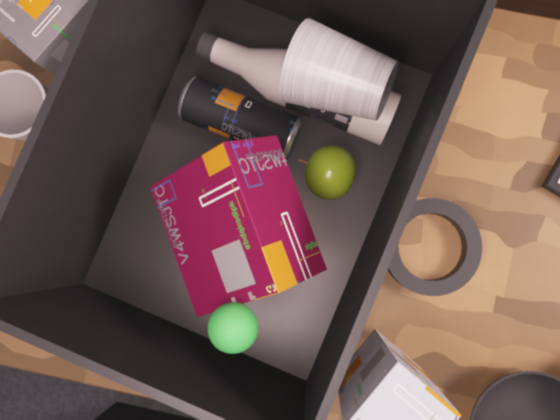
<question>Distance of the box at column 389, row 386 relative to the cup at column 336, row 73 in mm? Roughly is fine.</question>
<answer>279 mm</answer>
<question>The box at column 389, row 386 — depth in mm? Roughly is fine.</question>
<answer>445 mm</answer>
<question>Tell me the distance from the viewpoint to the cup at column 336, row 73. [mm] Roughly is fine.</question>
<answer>498 mm</answer>
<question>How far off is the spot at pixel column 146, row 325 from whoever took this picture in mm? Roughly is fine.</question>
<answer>578 mm</answer>
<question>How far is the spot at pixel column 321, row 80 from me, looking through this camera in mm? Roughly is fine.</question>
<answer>503 mm</answer>
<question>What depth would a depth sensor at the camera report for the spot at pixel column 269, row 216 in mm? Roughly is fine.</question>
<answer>461 mm</answer>
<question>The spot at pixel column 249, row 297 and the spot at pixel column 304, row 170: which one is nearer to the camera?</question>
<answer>the spot at pixel column 249, row 297</answer>
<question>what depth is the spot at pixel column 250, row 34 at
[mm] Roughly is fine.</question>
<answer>653 mm</answer>
